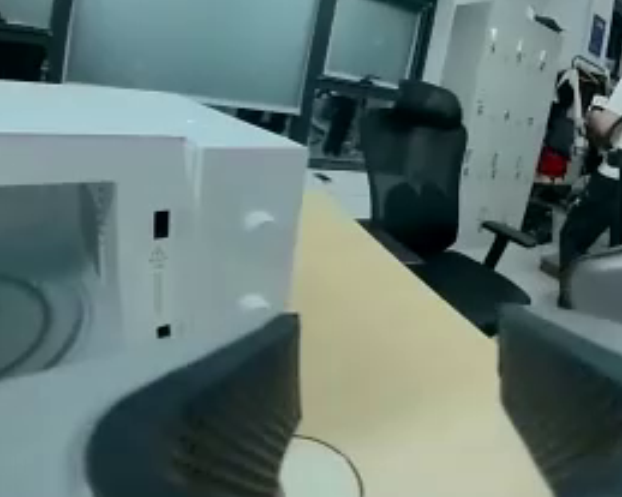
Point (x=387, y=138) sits 1.25 m from the camera.
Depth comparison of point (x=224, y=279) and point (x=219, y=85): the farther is point (x=219, y=85).
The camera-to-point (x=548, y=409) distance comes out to 0.07 m.
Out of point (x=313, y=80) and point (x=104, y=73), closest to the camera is point (x=104, y=73).
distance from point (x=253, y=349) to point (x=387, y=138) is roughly 1.27 m
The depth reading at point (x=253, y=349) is 0.09 m.
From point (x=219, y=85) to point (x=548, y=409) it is 2.67 m.
